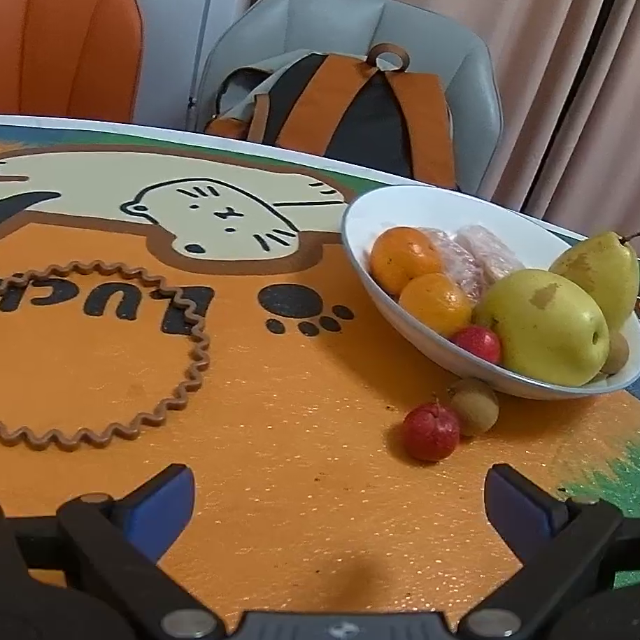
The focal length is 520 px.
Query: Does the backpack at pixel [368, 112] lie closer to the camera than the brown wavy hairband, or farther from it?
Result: farther
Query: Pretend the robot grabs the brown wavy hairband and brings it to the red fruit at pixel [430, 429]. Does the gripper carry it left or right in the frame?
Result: right
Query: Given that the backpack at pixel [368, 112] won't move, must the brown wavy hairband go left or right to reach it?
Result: right
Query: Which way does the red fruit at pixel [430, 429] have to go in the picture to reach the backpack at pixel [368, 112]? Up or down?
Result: up
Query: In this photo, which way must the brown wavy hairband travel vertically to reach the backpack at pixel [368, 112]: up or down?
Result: up
